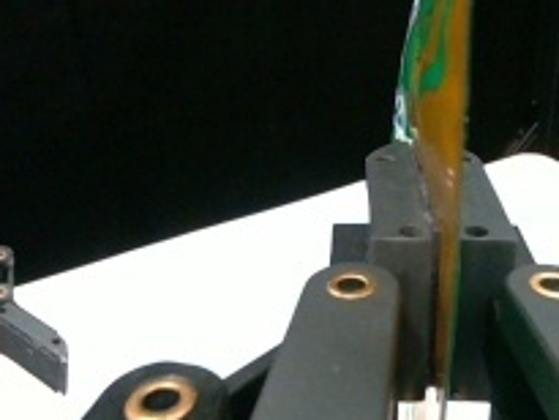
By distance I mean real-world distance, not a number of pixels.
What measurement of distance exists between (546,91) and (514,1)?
0.233 m

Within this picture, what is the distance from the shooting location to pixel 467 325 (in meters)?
0.080

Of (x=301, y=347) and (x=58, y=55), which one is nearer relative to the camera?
(x=301, y=347)

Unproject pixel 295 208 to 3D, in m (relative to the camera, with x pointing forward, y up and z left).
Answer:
(0.513, 0.002, -0.016)

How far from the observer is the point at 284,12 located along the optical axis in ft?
3.757

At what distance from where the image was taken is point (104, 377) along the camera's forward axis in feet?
1.218

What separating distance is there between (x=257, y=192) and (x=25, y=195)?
43.6cm

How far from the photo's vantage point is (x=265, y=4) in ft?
3.693

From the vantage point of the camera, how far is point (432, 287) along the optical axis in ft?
0.269

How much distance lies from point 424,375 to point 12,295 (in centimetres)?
23.3

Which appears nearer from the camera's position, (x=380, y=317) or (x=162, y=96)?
(x=380, y=317)

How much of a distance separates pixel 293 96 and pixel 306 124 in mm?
71

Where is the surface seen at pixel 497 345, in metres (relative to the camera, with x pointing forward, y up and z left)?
(0.076, -0.018, -0.029)

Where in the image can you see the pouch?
(443, 50)

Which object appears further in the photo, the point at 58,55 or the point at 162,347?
the point at 58,55

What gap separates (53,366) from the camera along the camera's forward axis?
0.258 m

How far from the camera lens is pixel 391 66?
128.2 centimetres

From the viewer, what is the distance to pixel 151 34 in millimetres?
1076
